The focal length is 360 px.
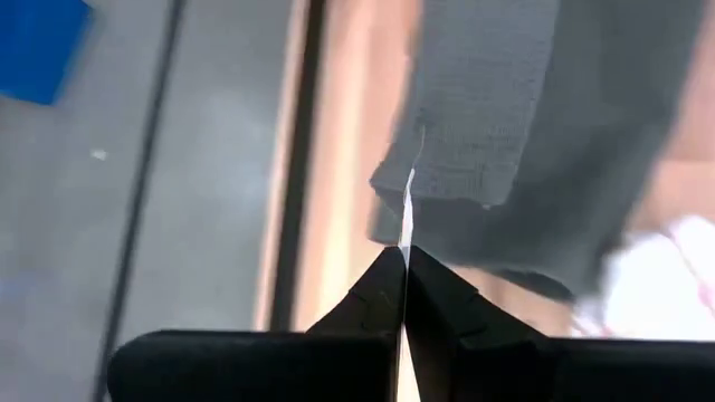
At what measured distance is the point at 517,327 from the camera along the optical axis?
6.0cm

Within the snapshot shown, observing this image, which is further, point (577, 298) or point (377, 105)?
point (377, 105)

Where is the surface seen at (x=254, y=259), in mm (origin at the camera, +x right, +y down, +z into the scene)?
(-370, 191, 1254)

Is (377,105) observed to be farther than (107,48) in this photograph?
No

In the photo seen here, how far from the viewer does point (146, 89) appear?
1.591 m

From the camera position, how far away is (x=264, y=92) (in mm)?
1384

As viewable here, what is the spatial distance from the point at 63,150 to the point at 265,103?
1088 mm

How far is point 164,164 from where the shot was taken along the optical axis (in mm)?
1466

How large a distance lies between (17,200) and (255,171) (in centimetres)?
131.2

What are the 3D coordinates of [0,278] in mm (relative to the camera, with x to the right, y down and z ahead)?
(-1627, 335, 1620)

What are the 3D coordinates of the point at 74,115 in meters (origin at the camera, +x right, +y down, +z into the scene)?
(-1.368, -0.426, 1.708)

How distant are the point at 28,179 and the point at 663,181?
2.324m

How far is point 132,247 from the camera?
1431mm

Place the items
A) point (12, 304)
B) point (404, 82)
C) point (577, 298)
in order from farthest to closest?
point (12, 304)
point (404, 82)
point (577, 298)

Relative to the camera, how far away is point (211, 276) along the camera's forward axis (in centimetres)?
129.3

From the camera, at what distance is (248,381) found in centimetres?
3.6

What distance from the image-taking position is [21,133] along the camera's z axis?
1.799 metres

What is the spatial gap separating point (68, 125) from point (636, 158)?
217.2 centimetres

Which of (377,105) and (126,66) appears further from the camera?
(126,66)

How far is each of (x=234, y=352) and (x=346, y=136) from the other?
1.199ft

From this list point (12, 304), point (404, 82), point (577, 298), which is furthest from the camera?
point (12, 304)

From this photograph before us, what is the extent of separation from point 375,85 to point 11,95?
2.126 m

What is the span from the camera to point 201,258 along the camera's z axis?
1.321m
